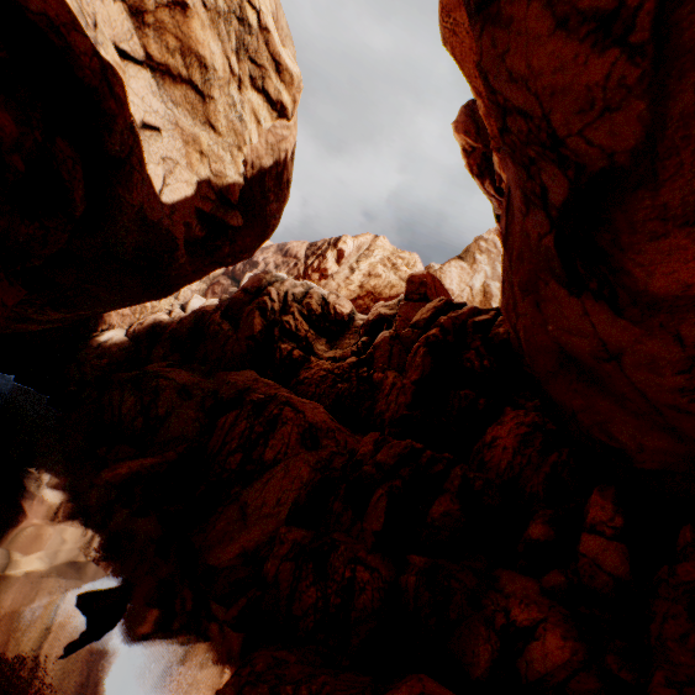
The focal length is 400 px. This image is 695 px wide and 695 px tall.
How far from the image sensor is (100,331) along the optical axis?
3509cm

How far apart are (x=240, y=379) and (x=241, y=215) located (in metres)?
12.0

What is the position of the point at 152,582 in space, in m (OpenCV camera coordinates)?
(-6.85, 8.25, 13.73)

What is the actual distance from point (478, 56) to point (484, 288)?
43578 mm

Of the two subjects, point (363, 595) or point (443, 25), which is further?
point (443, 25)

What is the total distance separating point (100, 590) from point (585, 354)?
15.5 metres

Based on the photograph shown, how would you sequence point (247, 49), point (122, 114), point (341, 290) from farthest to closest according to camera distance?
1. point (341, 290)
2. point (247, 49)
3. point (122, 114)

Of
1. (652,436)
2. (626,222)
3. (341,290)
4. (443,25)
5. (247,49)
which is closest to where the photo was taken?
(626,222)

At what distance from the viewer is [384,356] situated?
2847 centimetres

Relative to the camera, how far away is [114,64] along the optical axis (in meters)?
10.7

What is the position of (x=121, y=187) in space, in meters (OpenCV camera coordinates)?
(-7.21, -5.12, 12.68)

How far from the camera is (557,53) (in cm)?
462

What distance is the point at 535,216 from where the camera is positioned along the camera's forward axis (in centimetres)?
776

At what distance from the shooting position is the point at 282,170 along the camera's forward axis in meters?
21.8

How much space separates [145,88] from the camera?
46.5 ft

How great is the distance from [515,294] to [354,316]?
2794cm

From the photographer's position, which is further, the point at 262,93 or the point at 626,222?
the point at 262,93

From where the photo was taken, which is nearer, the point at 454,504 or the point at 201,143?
the point at 454,504

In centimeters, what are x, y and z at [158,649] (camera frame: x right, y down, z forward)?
(-523, 838, 1079)

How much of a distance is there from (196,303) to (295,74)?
2576cm

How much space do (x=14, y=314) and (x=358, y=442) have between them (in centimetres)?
1587

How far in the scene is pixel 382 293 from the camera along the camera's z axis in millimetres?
38917

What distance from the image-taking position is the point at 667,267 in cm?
569
